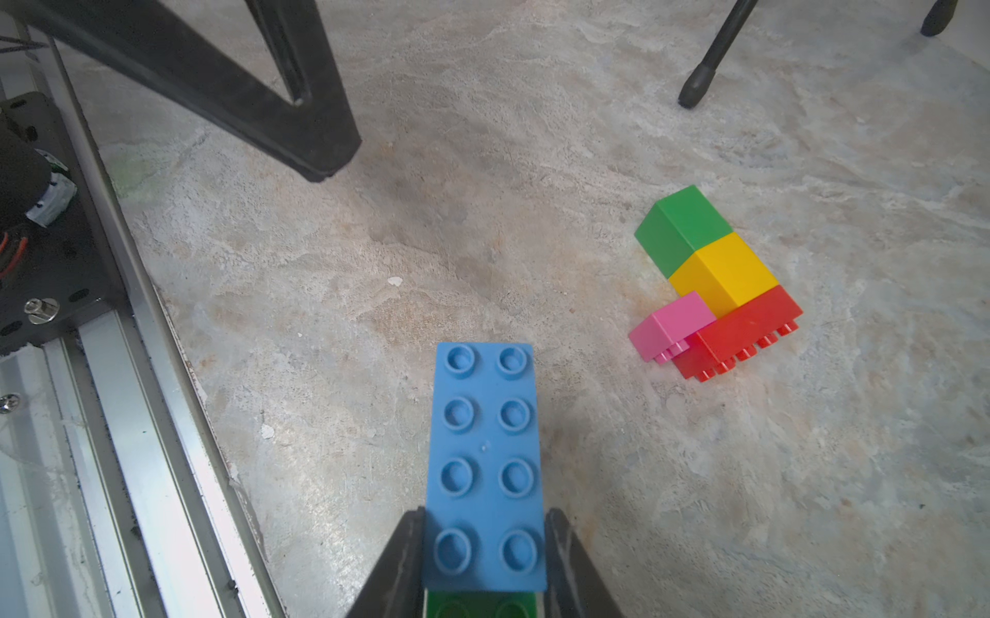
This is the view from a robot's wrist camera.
The pink brick at <658, 338> is the target; the vertical direction the green brick at <682, 226> needs to travel in the image is down.
The answer for where the blue lego brick at <482, 542> is vertically in the image relative to the green brick at <682, 226> is down.
the depth move for the pink brick at <658, 338> to reach the blue lego brick at <482, 542>, relative to the camera, is closer
Looking at the green brick at <682, 226>, you'd find the gripper off to the left in this shot.
The direction the pink brick at <658, 338> must move sideways to be horizontally centred in the image is left.
Relative to the green brick at <682, 226>, the blue lego brick at <482, 542> in camera depth is closer.
